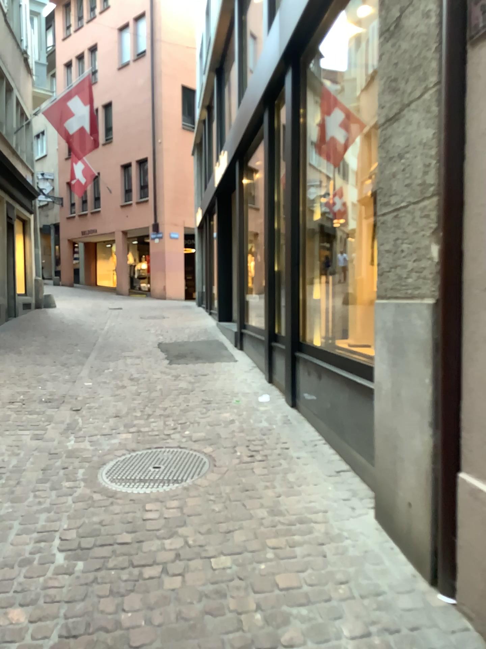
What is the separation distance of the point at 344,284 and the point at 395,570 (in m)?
3.06

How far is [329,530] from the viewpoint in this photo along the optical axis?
102 inches

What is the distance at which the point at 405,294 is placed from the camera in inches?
91.2

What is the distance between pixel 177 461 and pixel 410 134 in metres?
2.43

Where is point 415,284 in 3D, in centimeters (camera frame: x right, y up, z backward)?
(72, 14, -223)

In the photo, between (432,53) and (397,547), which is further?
(397,547)

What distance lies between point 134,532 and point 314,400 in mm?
1930

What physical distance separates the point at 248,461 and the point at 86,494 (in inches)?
40.8

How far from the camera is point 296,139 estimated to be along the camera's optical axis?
4.76 meters

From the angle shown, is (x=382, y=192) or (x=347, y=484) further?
(x=347, y=484)

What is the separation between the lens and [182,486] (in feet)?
10.3

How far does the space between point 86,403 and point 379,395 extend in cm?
316

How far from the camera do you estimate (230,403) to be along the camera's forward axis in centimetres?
495

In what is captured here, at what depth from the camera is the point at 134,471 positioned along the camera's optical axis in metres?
3.38

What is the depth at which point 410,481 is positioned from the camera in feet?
7.54

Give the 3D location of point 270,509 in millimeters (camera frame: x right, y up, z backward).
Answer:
(152, -1010, -2812)

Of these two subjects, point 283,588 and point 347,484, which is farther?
point 347,484

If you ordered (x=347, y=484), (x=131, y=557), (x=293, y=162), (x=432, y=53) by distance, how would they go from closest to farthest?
(x=432, y=53) < (x=131, y=557) < (x=347, y=484) < (x=293, y=162)

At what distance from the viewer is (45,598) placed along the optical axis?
6.96 ft

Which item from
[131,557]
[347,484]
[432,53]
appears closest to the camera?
[432,53]

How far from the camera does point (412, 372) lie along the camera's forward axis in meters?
2.26

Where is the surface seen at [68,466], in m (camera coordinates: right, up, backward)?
(-1.13, -0.97, -3.47)

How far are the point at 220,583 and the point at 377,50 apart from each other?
2522mm
